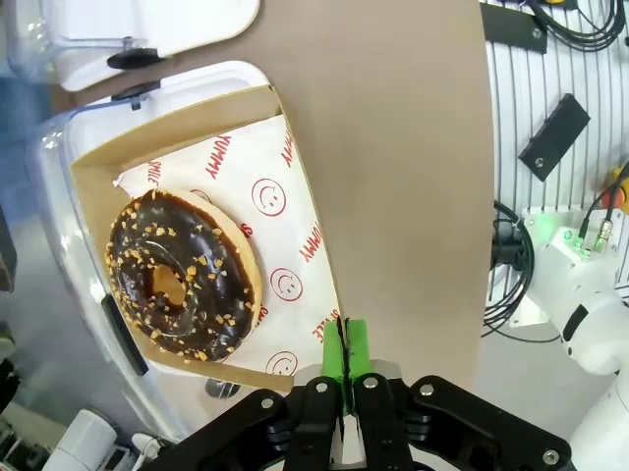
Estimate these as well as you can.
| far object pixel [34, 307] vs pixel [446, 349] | pixel [34, 307] |
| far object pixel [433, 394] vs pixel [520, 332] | pixel [520, 332] |
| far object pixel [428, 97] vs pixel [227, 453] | pixel [428, 97] |
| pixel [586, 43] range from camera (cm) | 37 |
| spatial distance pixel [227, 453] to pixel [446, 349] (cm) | 48 |
